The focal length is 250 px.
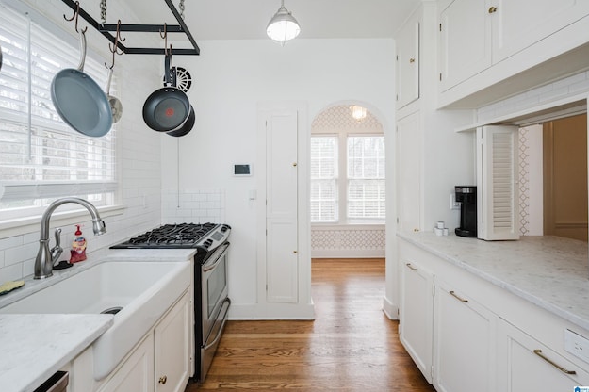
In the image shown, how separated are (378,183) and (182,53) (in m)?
4.03

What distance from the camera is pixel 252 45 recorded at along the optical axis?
105 inches

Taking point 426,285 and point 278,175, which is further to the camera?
point 278,175

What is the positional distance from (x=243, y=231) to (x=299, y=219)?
609mm

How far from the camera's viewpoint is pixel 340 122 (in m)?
4.73

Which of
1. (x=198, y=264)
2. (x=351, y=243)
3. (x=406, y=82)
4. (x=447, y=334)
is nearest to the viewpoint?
(x=447, y=334)

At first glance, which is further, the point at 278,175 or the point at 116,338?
the point at 278,175

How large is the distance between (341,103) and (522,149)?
161cm

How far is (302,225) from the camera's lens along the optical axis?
105 inches

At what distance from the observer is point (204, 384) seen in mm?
1808

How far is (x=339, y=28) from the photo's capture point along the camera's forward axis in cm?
249

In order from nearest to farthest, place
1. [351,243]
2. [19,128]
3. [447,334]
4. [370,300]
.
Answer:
1. [19,128]
2. [447,334]
3. [370,300]
4. [351,243]

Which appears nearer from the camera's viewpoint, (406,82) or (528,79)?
(528,79)

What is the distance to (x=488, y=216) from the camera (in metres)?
1.76

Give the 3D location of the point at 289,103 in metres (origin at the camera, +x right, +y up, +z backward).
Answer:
(-0.05, 0.98, -2.66)

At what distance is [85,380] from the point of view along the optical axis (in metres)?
0.81

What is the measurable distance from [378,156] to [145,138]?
3869 mm

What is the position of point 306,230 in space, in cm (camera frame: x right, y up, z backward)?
(13, -37, -268)

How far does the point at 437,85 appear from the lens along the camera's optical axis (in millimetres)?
2052

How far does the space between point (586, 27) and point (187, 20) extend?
275 cm

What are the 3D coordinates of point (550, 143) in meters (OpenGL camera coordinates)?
(1.92, 0.39, -1.88)

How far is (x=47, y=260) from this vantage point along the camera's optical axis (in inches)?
49.6

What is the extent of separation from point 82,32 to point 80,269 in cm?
122
